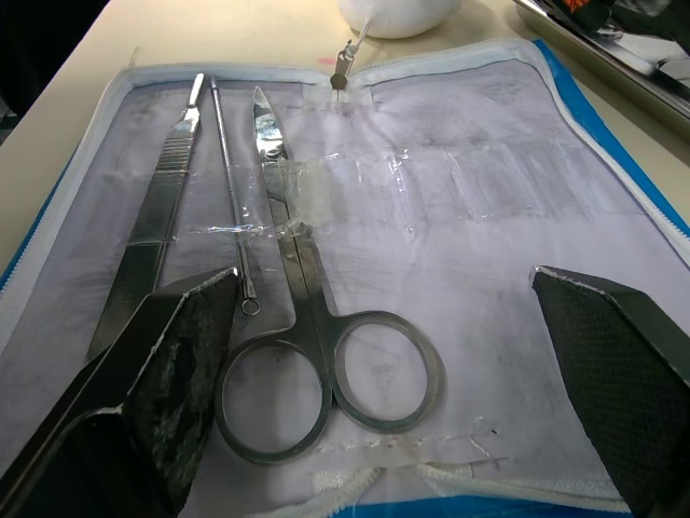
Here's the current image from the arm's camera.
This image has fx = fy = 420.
farther from camera: the thin probe at (232, 205) or the spot at pixel (590, 441)? Tell me briefly. -> Probably the thin probe at (232, 205).
The spot at pixel (361, 355) closer than the spot at pixel (175, 108)? -> Yep
Now find how far the spot at pixel (236, 339) is from the spot at pixel (175, 108). Answer in a sentence. -> It's about 9.8 cm.
I want to know how far the spot at pixel (203, 140) is from the camera. Tell me briefly. -> Roughly 14.0 cm from the viewpoint.
What's the as-the-crow-flies distance from the thin probe at (232, 205) to the spot at pixel (203, 140)? Tell me briefly. -> 3.4 cm or so.
Does the spot at pixel (236, 339) lie beyond 18 cm of the camera? -> Nope
How far back from the lens is the spot at pixel (348, 230)? Answer in a sentence. -> I'd say 11.5 cm.
